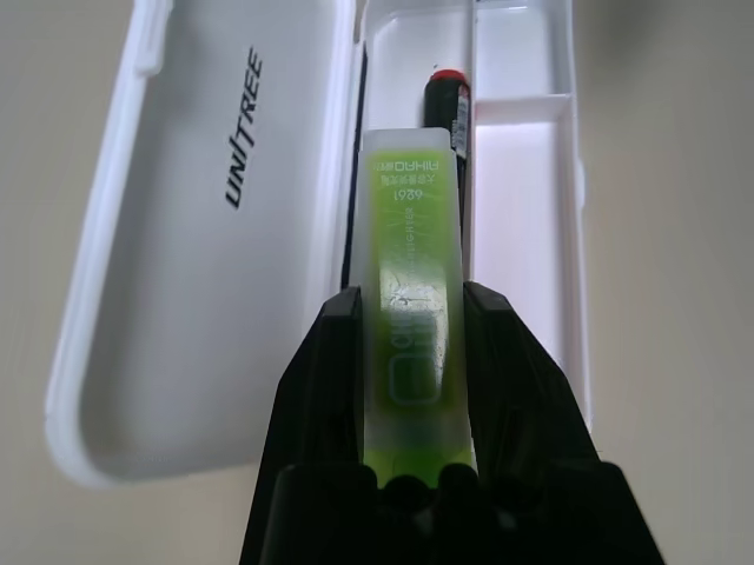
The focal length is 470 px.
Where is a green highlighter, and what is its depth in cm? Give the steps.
Pixel: (415, 281)
Edges: (363, 310), (462, 304)
Apparent size = √((462 − 363)² + (310 − 304)²) = 99 px
Real size ≈ 2.2 cm
Depth = focal length × real size ÷ apparent size = 470 × 2.2 ÷ 99 = 10.4 cm
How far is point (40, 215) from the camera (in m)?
0.214
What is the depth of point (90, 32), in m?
0.238
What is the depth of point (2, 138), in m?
0.230
